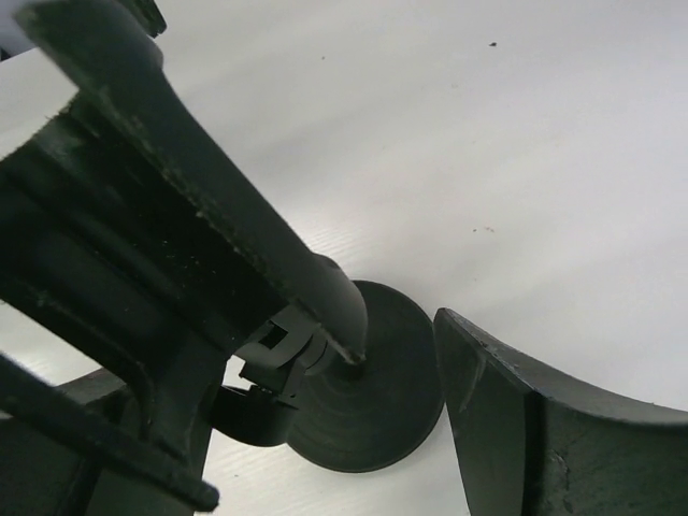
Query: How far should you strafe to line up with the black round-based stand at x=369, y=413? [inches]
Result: right: 0.7
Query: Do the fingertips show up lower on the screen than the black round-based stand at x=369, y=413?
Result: no
